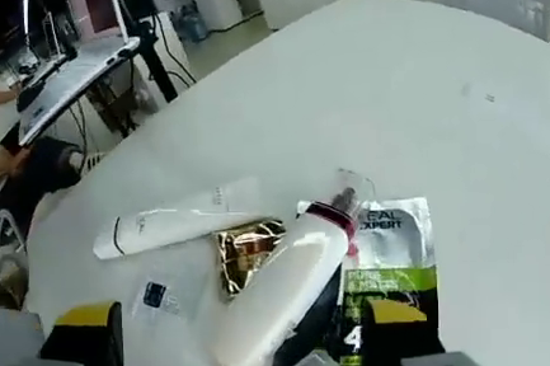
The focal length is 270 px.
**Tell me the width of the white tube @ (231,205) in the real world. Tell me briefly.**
Around 35 millimetres, I'd say.

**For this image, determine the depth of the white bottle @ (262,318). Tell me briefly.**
About 144 millimetres.

